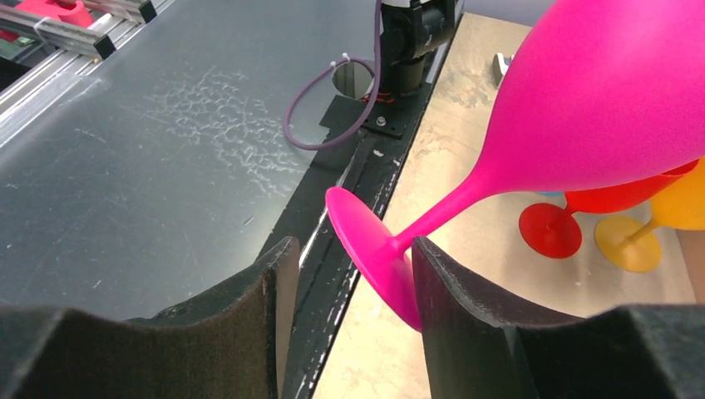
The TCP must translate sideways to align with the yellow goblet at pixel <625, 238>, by 31.7 cm to the right.
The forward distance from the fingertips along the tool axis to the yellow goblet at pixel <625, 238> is 15.1 cm.
